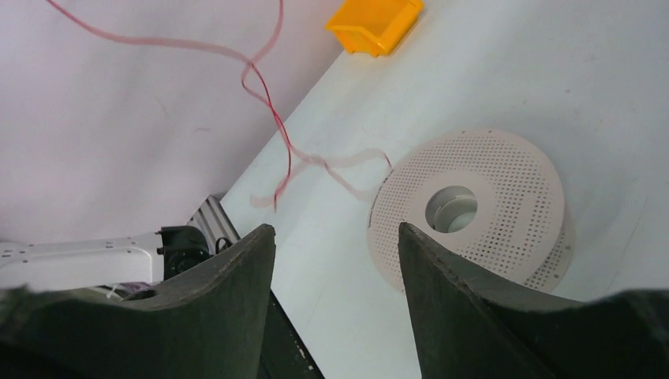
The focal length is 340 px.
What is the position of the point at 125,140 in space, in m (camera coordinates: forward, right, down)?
(0.693, -0.437, -0.105)

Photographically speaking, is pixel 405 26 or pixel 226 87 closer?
pixel 405 26

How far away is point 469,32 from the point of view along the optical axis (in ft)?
1.849

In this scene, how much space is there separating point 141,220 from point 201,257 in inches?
13.98

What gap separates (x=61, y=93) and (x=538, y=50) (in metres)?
0.793

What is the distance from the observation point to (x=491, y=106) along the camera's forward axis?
46.1cm

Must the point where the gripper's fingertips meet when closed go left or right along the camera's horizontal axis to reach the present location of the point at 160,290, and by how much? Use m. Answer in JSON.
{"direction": "left", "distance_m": 0.039}

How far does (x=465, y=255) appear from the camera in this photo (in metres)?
0.311

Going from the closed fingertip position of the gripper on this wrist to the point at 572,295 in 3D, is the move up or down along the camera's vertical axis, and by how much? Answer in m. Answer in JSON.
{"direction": "down", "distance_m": 0.077}

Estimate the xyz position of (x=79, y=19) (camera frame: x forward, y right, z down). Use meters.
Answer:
(0.586, -0.450, -0.300)

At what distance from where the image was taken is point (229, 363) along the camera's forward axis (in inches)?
3.36

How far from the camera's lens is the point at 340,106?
68.7 cm

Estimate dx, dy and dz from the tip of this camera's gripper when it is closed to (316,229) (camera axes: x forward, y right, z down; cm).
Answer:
(39.8, -3.2, 4.4)

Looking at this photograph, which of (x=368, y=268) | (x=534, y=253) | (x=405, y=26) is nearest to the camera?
(x=534, y=253)

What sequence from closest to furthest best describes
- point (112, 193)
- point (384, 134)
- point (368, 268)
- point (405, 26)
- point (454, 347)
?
point (454, 347) < point (368, 268) < point (384, 134) < point (405, 26) < point (112, 193)

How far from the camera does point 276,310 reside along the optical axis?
1.668ft

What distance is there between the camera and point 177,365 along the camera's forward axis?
0.205ft

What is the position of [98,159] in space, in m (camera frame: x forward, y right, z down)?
(0.684, -0.486, -0.063)

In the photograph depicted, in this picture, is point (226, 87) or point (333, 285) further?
point (226, 87)

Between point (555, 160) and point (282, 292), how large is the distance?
407 mm

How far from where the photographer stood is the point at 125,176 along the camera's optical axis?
720mm

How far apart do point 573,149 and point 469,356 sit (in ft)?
1.253

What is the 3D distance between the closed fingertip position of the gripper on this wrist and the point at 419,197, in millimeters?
244

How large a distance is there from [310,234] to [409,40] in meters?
0.419

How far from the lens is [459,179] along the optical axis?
356 mm

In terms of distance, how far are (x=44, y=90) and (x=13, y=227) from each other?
279 mm

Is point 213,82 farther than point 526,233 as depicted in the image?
Yes
